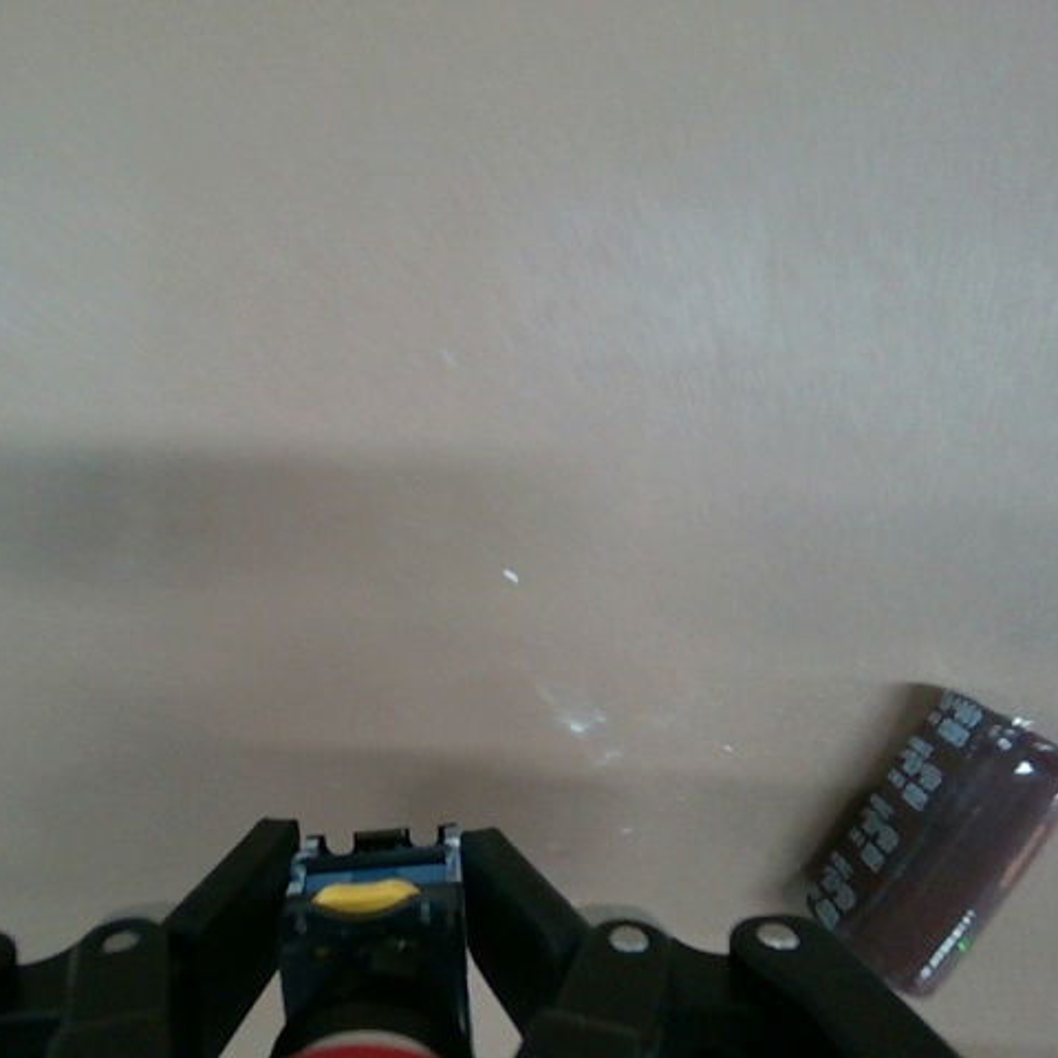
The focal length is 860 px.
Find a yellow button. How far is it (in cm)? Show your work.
Position in the image: (344, 898)
Edges: (314, 902), (417, 893)
Size in the image = sqrt((417 - 314)^2 + (902 - 893)^2) = 103 px
Real size ≈ 1.5 cm
Distance from the camera = focal length * real size / size in the image = 860 * 1.5 / 103 = 12.5 cm
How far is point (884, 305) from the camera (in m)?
0.18
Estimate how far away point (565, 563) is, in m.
0.19
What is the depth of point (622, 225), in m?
0.18
